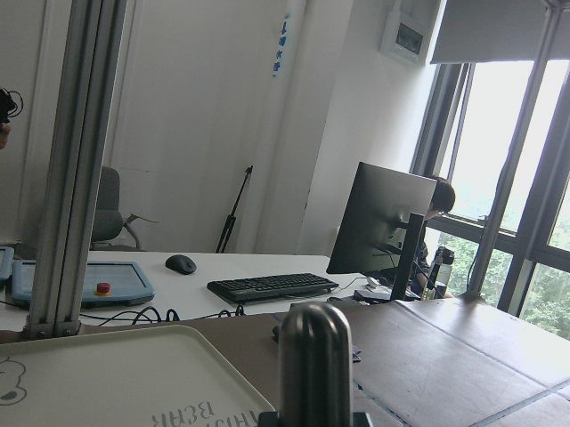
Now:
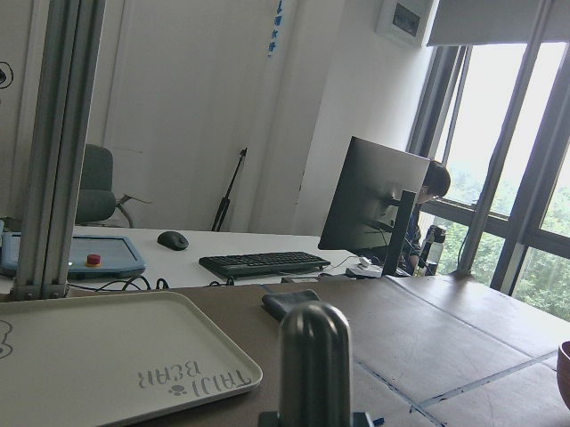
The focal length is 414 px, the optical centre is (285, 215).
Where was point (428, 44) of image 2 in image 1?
[432, 61]
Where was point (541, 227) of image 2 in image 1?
[549, 243]
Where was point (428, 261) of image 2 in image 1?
[437, 283]
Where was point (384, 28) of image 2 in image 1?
[387, 47]
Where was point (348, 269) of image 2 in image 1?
[356, 292]
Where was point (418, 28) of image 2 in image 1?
[421, 47]
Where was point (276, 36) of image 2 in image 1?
[281, 57]
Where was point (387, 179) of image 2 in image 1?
[395, 202]
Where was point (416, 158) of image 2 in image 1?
[423, 180]
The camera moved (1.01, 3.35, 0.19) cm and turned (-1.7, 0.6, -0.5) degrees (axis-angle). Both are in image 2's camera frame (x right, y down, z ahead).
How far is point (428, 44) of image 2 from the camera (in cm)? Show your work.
Match in image 1: (432, 61)
Lens distortion: small
Corrected for the turn = (432, 61) rotated by (1.7, -0.6, 0.5) degrees = (430, 49)
Parallax in y = 49 - 44 = 5 px, too small to triangulate
Estimated depth ≈ 280.6 cm
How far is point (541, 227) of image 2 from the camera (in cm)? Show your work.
Match in image 1: (549, 243)
Lens distortion: small
Corrected for the turn = (549, 243) rotated by (1.7, -0.6, 0.5) degrees = (542, 233)
Parallax in y = 233 - 227 = 6 px, too small to triangulate
Estimated depth ≈ 253.1 cm
